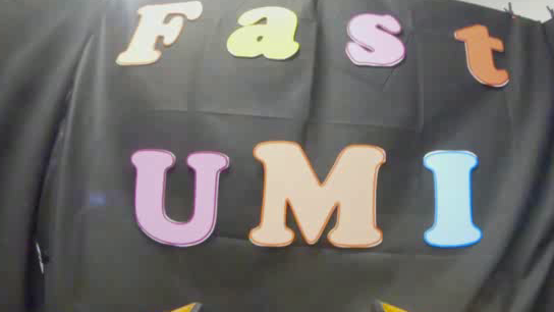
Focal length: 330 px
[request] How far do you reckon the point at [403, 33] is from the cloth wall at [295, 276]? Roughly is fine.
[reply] 99 cm
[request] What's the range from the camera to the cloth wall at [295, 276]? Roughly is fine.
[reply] 85 cm
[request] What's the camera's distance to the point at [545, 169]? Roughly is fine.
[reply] 83 cm
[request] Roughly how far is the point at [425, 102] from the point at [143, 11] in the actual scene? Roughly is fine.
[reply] 116 cm
